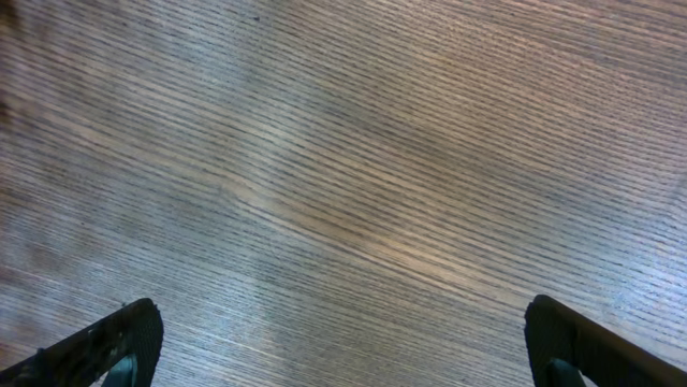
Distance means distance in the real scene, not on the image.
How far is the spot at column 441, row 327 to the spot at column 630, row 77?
About 11.9cm.
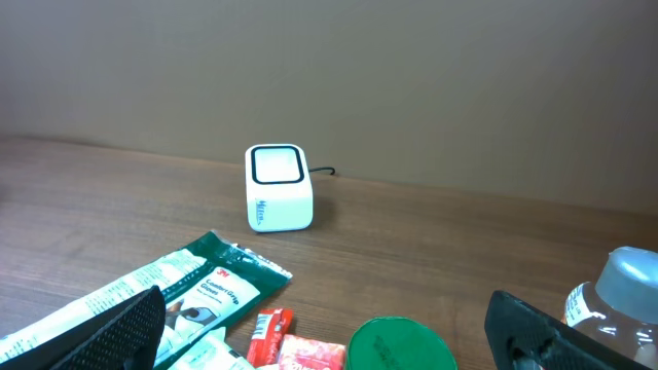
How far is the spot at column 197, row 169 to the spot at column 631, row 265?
About 62.6cm.
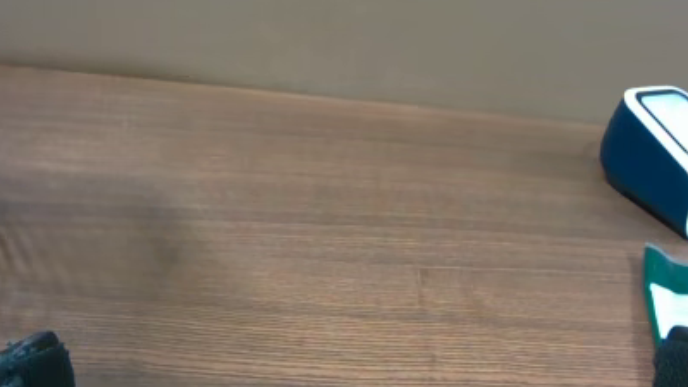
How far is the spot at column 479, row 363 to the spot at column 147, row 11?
About 47.4cm.
